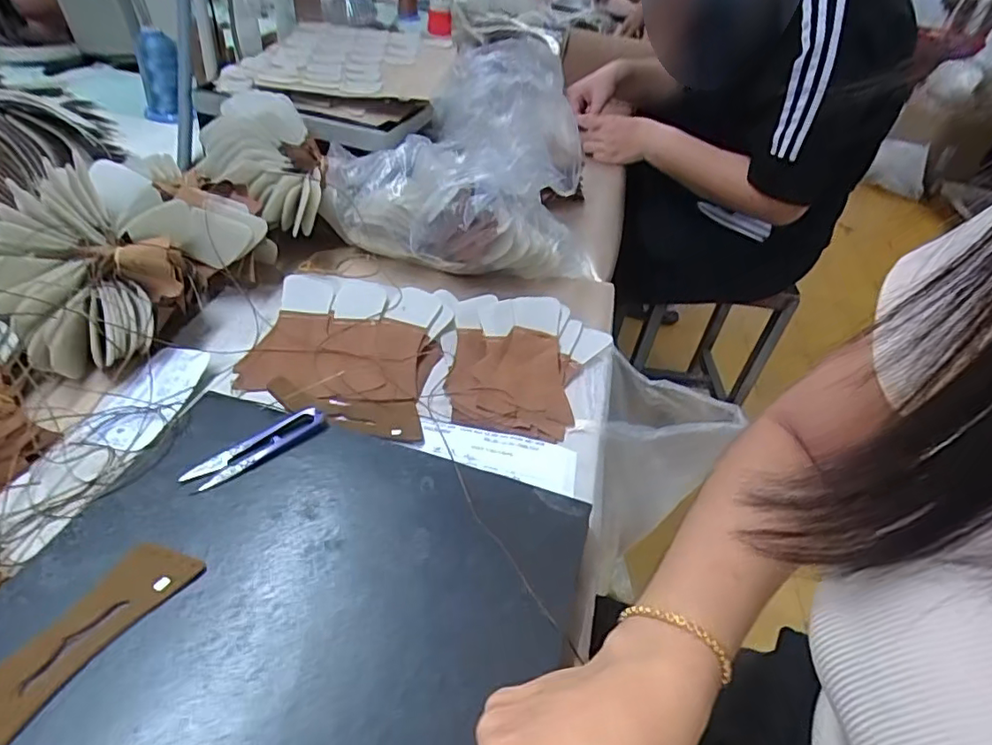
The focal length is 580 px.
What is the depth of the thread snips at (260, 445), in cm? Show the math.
Endpoints: (183, 483), (319, 410)
Real span ≈ 10.8 cm
Apparent span = √((319 − 183)² + (483 − 410)²) = 154 px
Depth = focal length × real span ÷ apparent span = 580 × 10.8 ÷ 154 = 40.7 cm
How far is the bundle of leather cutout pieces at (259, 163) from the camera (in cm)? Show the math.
Endpoints: (201, 129), (317, 214)
Real span ≈ 15.7 cm
Apparent span = √((317 − 201)² + (214 − 129)²) = 144 px
Depth = focal length × real span ÷ apparent span = 580 × 15.7 ÷ 144 = 63.2 cm
